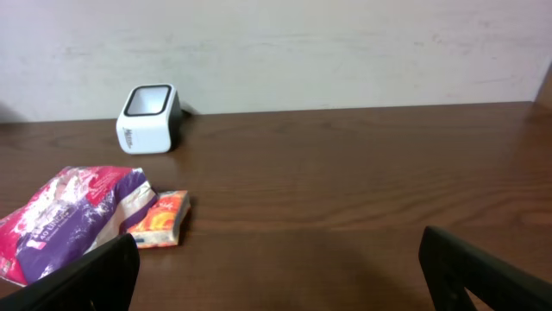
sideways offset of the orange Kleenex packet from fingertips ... left 4.8 inches
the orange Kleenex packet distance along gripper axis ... 6.2 inches
